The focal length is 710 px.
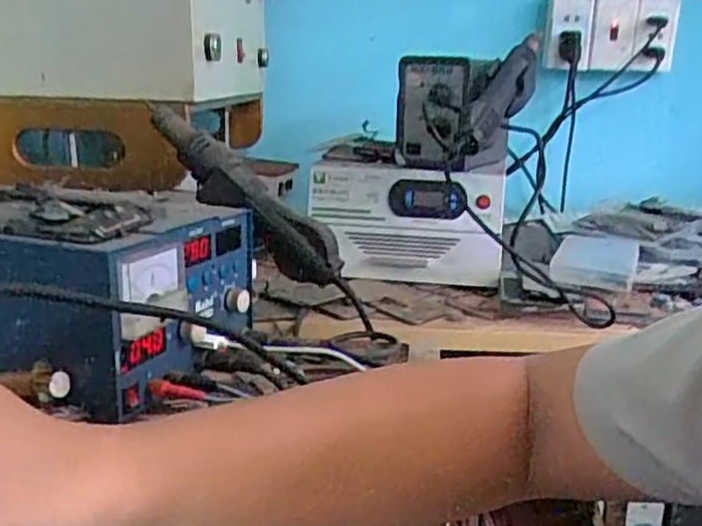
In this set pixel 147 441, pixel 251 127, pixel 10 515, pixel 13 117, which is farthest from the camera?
pixel 251 127

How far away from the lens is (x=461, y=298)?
2.798ft

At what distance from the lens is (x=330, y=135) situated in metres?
1.51

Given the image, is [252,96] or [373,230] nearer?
[373,230]

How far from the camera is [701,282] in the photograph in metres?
0.89

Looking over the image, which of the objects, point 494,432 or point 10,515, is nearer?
point 10,515

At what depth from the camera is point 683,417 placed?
1.049 ft

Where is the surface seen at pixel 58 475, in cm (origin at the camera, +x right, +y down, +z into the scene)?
(-10.9, 7.9, 27.2)

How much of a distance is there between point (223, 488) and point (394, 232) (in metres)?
0.60

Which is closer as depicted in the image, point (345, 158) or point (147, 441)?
point (147, 441)

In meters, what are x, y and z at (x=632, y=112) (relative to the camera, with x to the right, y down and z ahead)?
(0.445, -0.238, 1.110)

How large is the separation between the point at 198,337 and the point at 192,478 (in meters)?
0.26

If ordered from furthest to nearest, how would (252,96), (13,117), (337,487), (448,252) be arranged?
(252,96), (448,252), (13,117), (337,487)

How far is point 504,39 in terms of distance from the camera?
4.603 ft

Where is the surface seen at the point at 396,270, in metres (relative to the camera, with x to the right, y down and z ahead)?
(0.056, 0.009, 0.884)

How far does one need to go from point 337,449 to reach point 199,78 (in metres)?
0.63

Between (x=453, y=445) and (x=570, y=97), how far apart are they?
2.800 feet

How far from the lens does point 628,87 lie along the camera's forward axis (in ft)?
3.62

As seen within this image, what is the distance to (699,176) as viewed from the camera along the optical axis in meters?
1.11

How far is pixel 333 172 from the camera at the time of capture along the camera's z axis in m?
0.88

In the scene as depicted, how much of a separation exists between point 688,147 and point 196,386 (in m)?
0.91

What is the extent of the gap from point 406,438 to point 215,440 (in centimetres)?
9.9

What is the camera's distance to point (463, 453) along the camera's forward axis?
377mm
